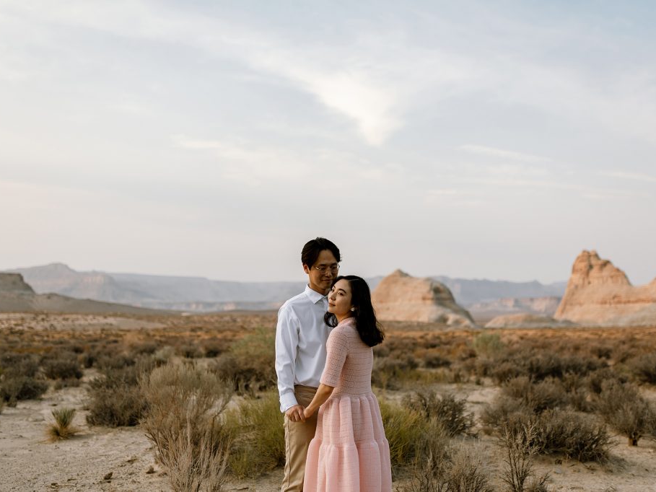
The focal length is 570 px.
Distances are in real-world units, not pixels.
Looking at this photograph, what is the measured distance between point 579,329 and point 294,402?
2171 inches

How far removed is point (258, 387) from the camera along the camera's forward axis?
440 inches

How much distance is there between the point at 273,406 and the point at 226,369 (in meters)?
5.44

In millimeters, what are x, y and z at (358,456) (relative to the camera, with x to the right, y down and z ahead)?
(170, 1182, 3208)

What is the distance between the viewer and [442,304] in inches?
2978

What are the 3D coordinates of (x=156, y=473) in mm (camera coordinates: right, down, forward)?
(-1911, 2535, 6344)

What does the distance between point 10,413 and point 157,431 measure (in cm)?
553

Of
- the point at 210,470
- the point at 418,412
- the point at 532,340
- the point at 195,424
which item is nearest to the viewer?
the point at 210,470

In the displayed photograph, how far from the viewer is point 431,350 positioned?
2035 cm

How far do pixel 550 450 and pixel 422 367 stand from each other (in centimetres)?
984

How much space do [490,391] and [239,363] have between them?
5457mm

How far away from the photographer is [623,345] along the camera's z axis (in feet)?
67.4

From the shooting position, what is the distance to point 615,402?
27.2ft

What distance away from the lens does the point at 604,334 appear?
3933cm

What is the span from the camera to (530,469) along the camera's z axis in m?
6.34

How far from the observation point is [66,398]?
11.4 meters

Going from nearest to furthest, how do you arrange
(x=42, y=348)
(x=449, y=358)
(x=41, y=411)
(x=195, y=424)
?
(x=195, y=424)
(x=41, y=411)
(x=449, y=358)
(x=42, y=348)

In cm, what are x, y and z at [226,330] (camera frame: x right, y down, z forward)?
(-821, 685, 4601)

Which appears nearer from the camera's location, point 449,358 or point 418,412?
point 418,412

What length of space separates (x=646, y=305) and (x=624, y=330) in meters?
27.2

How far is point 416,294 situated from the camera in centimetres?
7807

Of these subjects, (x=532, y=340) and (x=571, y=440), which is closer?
(x=571, y=440)

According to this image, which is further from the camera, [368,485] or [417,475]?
[417,475]
